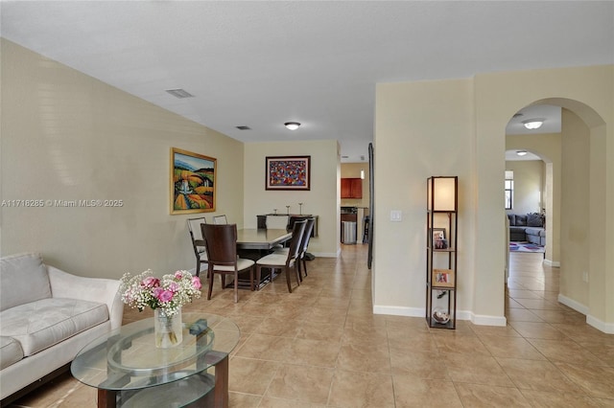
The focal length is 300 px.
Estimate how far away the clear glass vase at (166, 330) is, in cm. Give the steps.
Endpoints: (160, 309), (160, 348)
True size ≈ 22.9 cm
Apparent size = 348 − 309 = 39 px
Depth = focal length × true size / apparent size = 300 × 22.9 / 39 = 176.2 cm
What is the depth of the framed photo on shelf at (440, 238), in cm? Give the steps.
Endpoints: (440, 228), (440, 249)
True size ≈ 22.4 cm
Apparent size = 249 − 228 = 21 px
Depth = focal length × true size / apparent size = 300 × 22.4 / 21 = 320.0 cm
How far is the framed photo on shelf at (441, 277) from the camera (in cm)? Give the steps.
Endpoints: (431, 278), (454, 278)
True size ≈ 23.9 cm
Apparent size = 454 − 431 = 23 px
Depth = focal length × true size / apparent size = 300 × 23.9 / 23 = 311.7 cm
